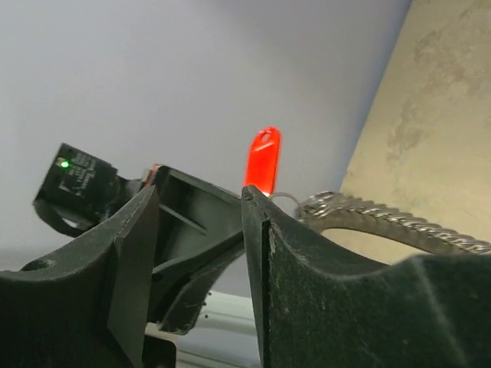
[request] If the end effector travels 0.07 meters straight along where it's pointed, does it stop short of the red tag? Yes or no?
[reply] no
[request] What's the sideways correction so the jaws line up with the red tag? Reply in plain English.
[reply] Lining my fingers up with the red tag takes a sideways move of 0.03 meters right.
